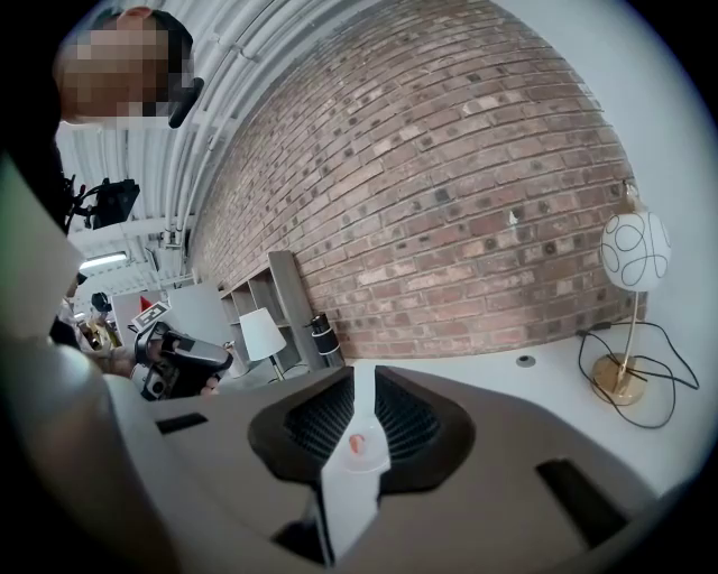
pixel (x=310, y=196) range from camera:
66 cm
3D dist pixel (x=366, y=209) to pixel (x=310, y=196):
28 cm
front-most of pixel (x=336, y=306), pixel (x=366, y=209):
Pixel (x=366, y=209)
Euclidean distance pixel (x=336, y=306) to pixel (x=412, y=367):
39 cm
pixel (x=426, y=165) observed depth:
43 cm
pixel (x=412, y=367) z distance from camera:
56 cm
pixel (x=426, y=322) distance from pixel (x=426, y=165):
50 cm
